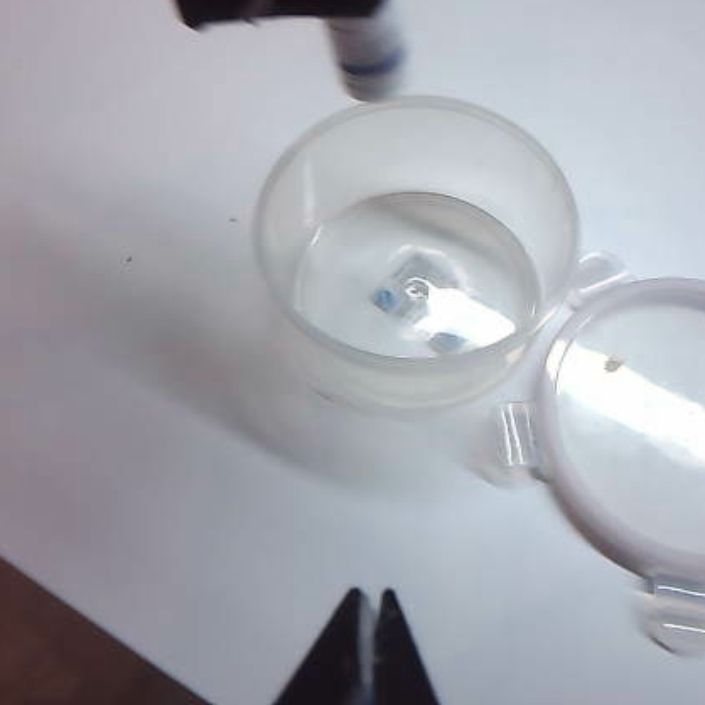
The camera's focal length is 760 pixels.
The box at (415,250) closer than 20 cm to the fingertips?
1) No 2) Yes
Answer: 1
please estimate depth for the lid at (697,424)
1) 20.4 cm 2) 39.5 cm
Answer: 2
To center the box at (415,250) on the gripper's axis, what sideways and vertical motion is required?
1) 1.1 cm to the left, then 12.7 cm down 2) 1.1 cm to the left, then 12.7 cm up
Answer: 1
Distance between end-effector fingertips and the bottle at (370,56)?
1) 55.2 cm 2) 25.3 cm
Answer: 2
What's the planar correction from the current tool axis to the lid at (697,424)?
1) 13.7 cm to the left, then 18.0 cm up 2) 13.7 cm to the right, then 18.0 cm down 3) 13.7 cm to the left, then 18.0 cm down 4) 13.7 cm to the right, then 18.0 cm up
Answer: 2
